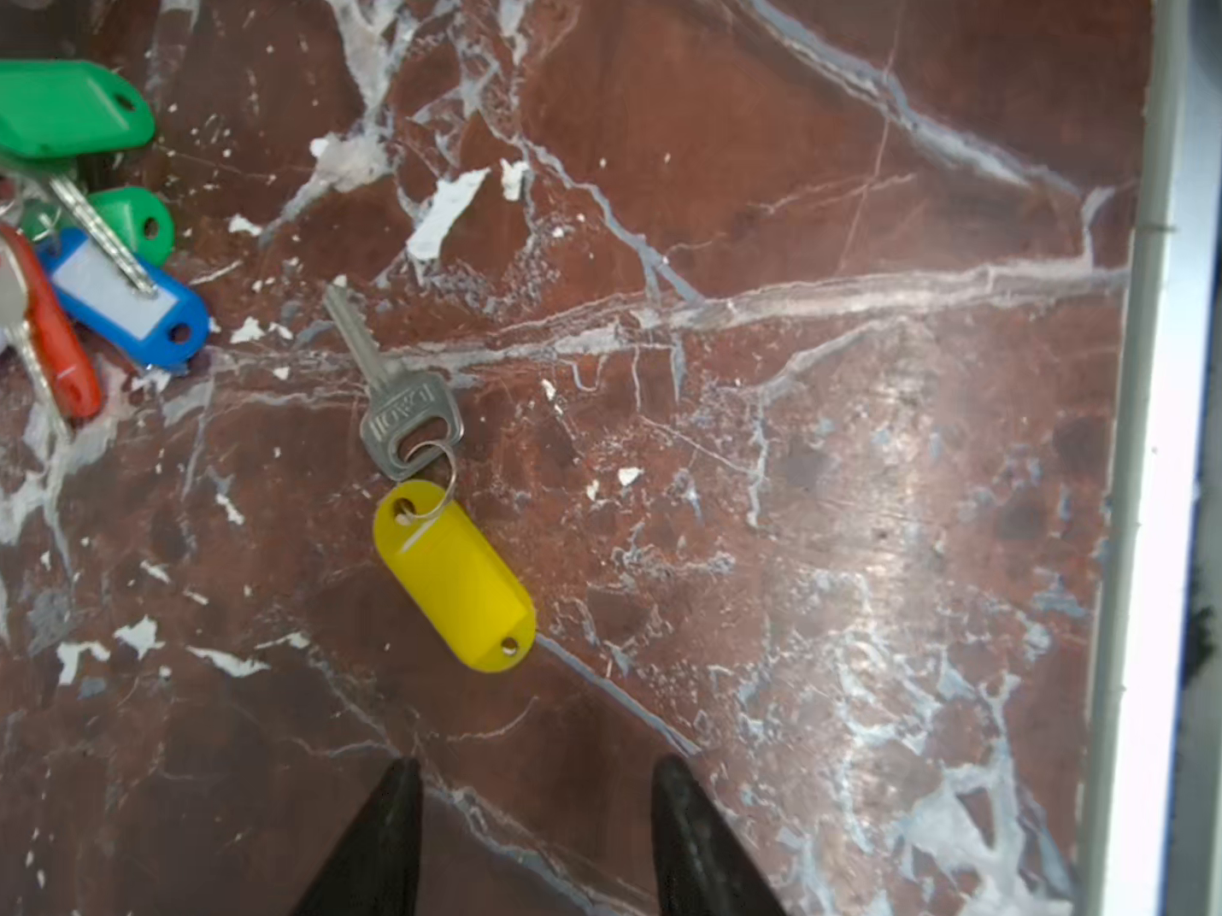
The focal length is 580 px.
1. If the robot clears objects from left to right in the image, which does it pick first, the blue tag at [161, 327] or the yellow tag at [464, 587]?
the blue tag
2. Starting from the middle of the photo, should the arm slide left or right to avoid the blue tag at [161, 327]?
right
